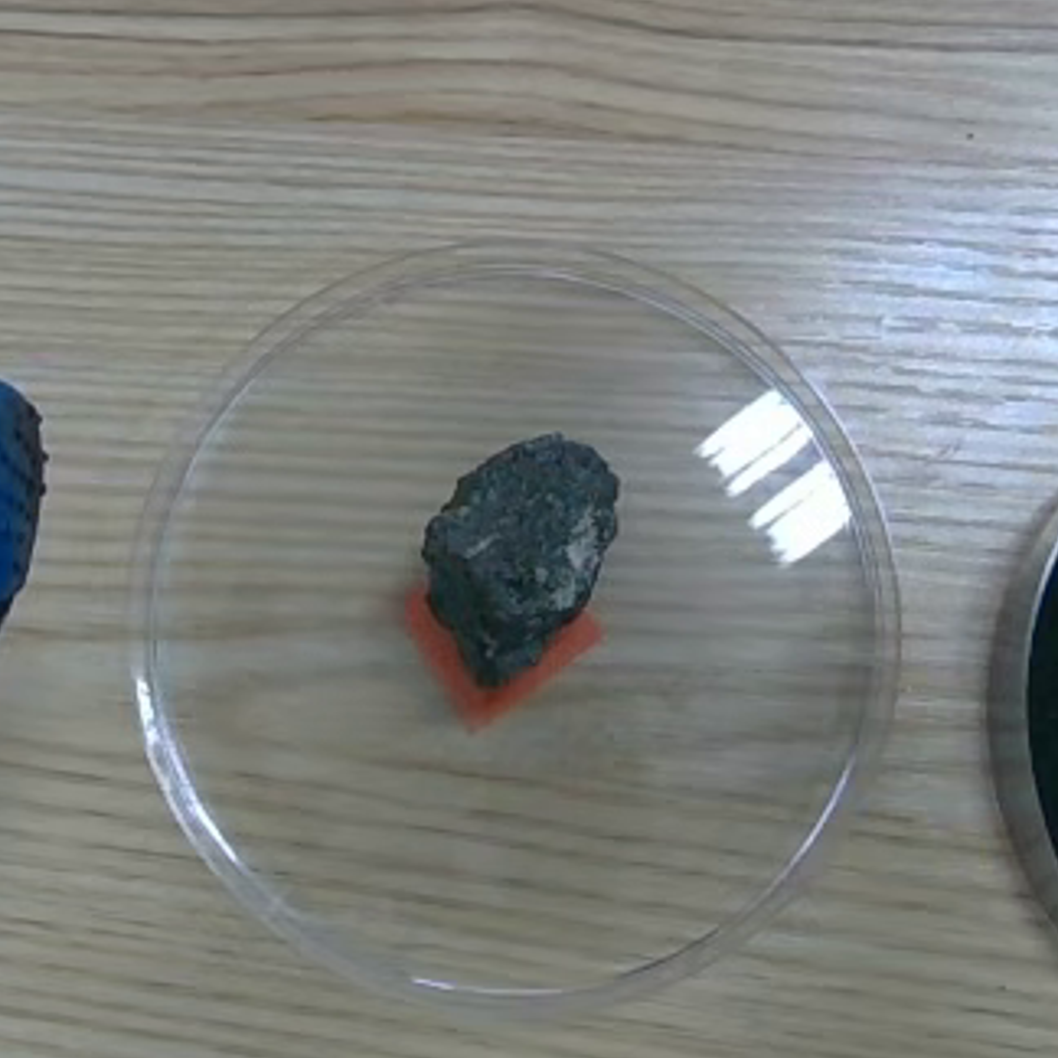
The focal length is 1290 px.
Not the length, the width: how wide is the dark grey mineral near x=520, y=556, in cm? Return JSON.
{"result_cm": 2.0}
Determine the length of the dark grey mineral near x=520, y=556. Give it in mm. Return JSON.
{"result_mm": 28}
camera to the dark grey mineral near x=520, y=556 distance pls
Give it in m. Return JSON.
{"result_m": 0.145}
